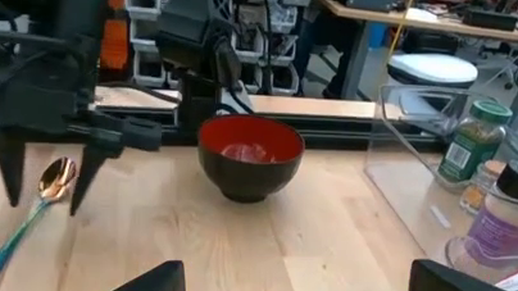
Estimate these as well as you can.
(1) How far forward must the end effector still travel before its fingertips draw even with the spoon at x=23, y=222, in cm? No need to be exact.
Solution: 26 centimeters
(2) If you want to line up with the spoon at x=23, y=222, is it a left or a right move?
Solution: left
